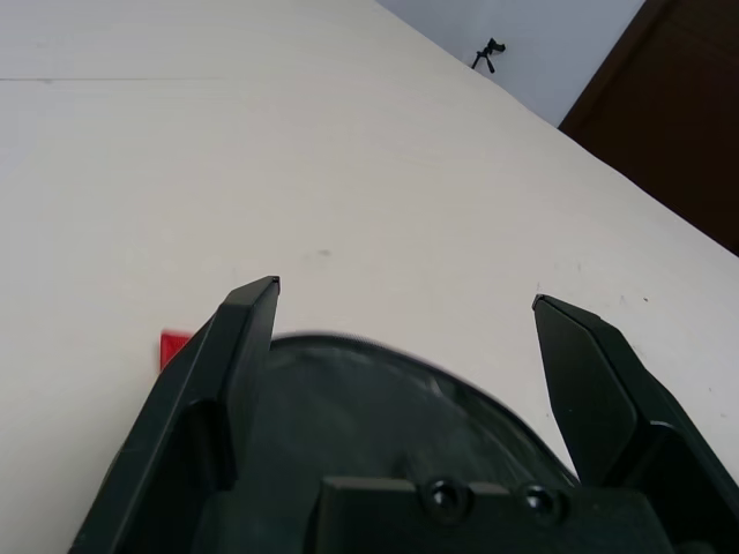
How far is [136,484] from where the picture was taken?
62 millimetres

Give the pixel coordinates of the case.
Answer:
(381, 404)

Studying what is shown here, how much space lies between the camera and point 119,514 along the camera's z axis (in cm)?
5.8

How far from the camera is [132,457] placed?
0.07m
